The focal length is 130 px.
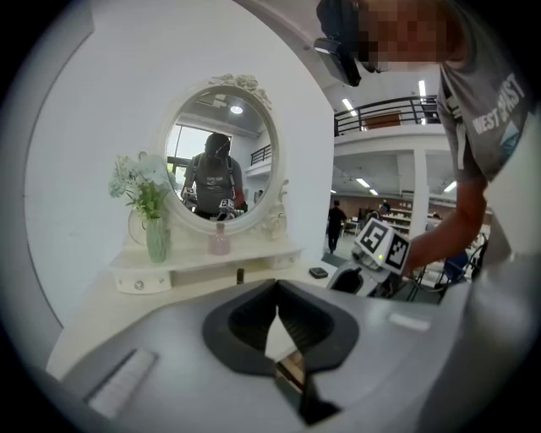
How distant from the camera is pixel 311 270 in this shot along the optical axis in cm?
52.5

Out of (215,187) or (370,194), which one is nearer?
(215,187)

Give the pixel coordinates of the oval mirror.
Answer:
[221,156]

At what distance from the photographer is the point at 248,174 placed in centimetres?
55.4

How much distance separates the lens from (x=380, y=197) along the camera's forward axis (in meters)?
4.572

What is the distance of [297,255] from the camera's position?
0.583 metres

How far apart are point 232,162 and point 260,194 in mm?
191

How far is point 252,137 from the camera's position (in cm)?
53.0

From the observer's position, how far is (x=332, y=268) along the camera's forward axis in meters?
0.586

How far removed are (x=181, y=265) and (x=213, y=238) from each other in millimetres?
139

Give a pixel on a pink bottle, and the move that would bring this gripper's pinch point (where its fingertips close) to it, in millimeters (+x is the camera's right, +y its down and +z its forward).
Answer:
(219,241), offset (-194, 34, 307)

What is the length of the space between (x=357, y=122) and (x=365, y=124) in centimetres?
21.4

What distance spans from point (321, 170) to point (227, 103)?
76.0cm

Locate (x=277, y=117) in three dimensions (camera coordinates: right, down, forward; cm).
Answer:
(2.1, -48.7, 54.0)

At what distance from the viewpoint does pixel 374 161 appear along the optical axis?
267.2cm

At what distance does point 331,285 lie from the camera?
249mm

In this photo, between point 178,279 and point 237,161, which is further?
point 237,161

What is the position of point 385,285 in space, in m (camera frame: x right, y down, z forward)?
(0.215, 0.133, 0.181)

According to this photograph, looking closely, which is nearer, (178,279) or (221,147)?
(178,279)
